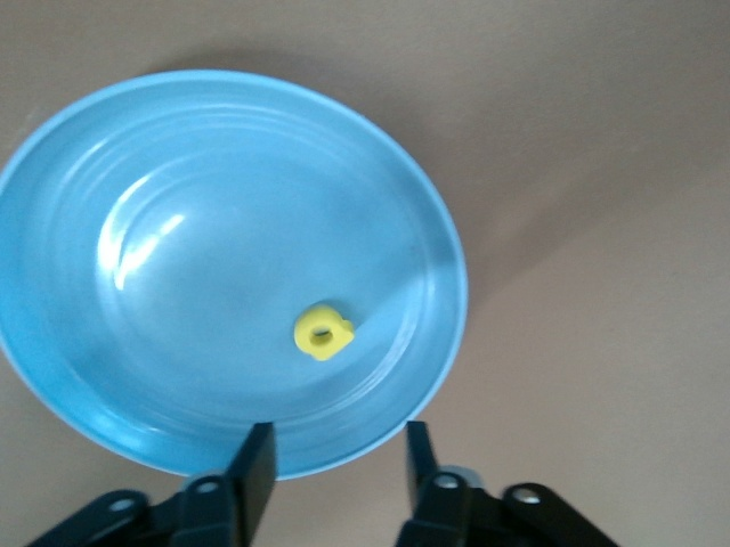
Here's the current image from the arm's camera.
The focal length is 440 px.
Point (38, 328) vs point (113, 513), which is nearer the lens?
point (113, 513)
Between point (379, 138) and the blue plate located at (171, 239), what's the distance, in centimeters? Just the number.
10
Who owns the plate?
I can't tell from the photo who owns it.
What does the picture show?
A small yellow object with a hole in it sits on a shiny blue plate on a plain beige surface, with two black gripper fingers at the bottom edge.
Report the point-to-point distance between point (641, 76) and point (115, 266). Measure in centimeters. Just the number.
24
